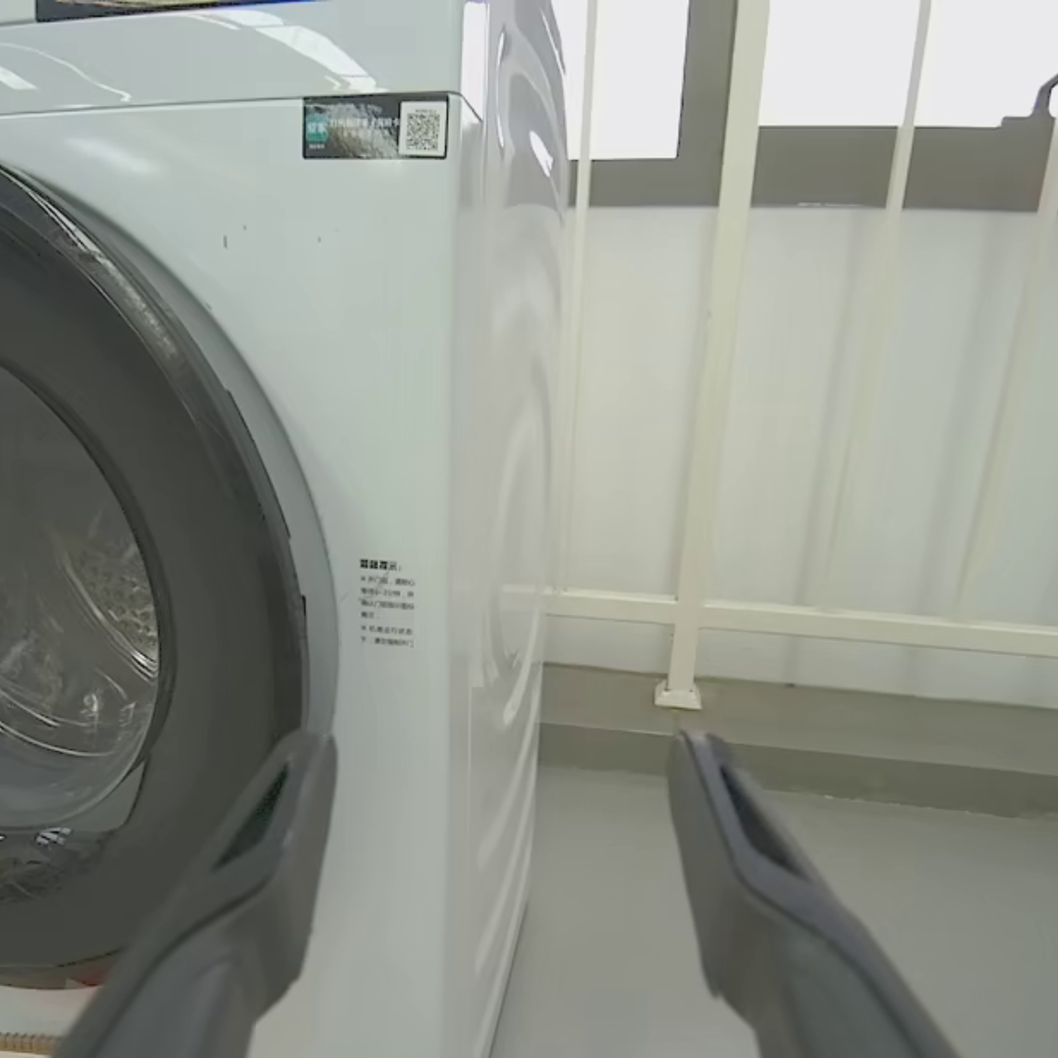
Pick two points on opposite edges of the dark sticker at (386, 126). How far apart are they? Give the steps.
Actual size ≈ 6.5 cm
Opposite edges: (303, 126), (447, 126)
Apparent size = 447 - 303 = 144 px
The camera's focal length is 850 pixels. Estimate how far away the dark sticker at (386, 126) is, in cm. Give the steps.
Depth = focal length · actual size / apparent size = 850 · 6.5 / 144 = 38.4 cm
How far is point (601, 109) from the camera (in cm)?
111.5
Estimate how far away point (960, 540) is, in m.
1.20
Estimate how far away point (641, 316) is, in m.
1.19
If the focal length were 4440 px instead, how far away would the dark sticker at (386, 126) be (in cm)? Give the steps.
Depth = focal length · actual size / apparent size = 4440 · 6.5 / 144 = 200.4 cm
